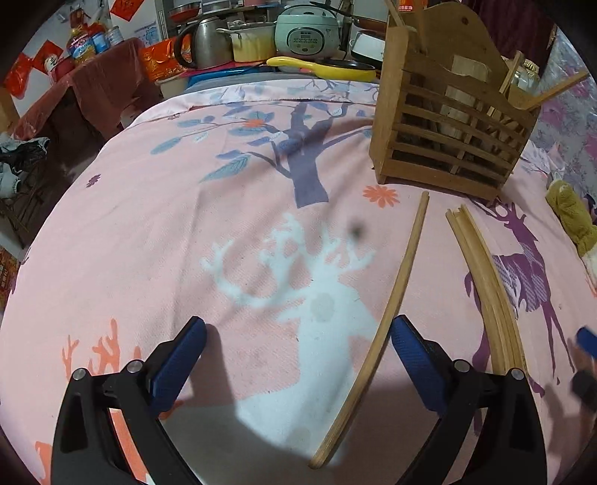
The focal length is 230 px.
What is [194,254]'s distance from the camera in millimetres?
134

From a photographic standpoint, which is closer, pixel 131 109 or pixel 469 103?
pixel 469 103

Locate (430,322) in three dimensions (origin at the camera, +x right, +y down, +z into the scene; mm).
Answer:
(76, 40, 114)

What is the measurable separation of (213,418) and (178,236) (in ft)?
0.381

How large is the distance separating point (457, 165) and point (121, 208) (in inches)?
11.96

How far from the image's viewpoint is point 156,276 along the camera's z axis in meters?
0.124

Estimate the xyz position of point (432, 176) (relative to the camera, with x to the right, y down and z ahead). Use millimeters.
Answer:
(118, -69, 172)

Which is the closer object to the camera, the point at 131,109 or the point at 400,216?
the point at 400,216

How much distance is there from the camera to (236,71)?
0.548 meters

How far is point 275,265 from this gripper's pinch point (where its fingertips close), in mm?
32

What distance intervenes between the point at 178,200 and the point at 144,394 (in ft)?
0.485

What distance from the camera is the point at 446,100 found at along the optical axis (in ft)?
0.377

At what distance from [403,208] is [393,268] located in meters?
0.060

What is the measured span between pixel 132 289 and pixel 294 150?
179mm

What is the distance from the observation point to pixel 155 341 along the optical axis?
102 mm

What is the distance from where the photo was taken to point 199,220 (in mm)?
150

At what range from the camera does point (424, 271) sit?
0.437 feet

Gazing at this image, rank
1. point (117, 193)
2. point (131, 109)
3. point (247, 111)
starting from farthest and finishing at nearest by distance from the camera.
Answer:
point (131, 109) > point (247, 111) > point (117, 193)

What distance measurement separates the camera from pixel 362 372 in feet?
0.327

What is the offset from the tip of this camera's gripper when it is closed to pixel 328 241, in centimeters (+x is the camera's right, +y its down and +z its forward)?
(1.8, -4.3, 1.3)

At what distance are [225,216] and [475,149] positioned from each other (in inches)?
8.38

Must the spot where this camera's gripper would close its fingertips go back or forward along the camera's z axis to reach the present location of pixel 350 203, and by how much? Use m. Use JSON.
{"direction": "forward", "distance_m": 0.033}

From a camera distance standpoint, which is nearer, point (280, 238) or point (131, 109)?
point (280, 238)

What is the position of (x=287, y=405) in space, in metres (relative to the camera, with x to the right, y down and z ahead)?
(-0.006, 0.070, 0.090)

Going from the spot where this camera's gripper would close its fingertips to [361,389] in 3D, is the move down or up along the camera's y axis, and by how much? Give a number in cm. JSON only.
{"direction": "down", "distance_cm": 3.1}

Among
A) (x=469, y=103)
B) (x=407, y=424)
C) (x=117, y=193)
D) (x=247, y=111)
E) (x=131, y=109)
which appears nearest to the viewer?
(x=407, y=424)

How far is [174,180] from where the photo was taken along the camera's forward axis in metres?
0.178
